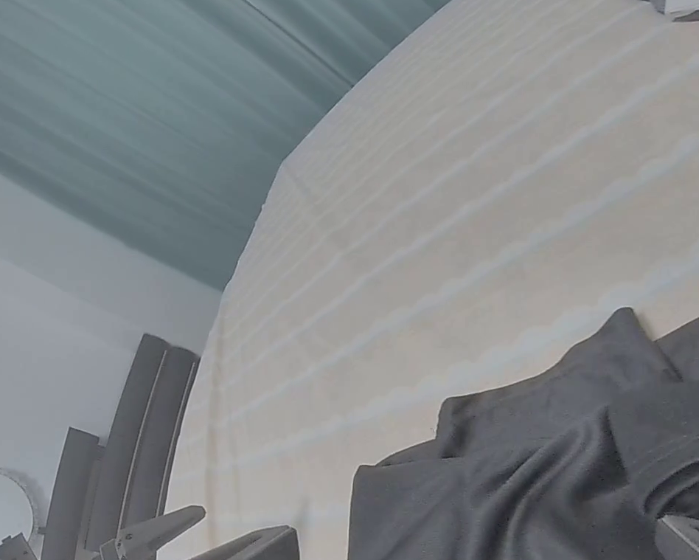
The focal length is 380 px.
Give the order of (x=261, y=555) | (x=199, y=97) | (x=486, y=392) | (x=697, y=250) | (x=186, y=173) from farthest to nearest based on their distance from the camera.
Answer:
1. (x=186, y=173)
2. (x=199, y=97)
3. (x=486, y=392)
4. (x=697, y=250)
5. (x=261, y=555)

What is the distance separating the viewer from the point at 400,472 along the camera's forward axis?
204mm

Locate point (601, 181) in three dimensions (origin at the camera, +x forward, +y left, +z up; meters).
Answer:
(0.218, -0.162, 0.072)

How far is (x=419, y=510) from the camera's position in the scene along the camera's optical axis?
0.581 ft

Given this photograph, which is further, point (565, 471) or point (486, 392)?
point (486, 392)

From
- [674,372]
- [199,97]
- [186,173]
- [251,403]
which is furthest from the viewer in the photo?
[186,173]

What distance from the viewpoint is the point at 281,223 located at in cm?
91.3

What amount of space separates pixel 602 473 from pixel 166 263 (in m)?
2.678

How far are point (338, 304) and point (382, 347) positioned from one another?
0.412ft

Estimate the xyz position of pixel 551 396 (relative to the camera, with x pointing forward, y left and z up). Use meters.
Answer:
(0.163, -0.097, -0.056)

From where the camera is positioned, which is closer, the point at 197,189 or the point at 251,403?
the point at 251,403

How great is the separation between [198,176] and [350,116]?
122.5 cm

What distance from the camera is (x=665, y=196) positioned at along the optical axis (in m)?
0.171

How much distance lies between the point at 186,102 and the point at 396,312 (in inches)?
66.69

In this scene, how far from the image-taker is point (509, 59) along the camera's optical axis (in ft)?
1.410

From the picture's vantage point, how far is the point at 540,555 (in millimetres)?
123

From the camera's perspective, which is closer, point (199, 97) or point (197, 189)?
point (199, 97)

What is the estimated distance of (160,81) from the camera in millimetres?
1557

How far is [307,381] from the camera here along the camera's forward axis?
41.9 centimetres

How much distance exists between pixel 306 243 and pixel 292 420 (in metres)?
0.325

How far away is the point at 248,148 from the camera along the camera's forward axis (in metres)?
1.768

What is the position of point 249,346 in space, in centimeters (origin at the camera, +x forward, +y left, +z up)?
(65.8, 17.1, -10.8)

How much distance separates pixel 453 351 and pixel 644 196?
0.162 metres
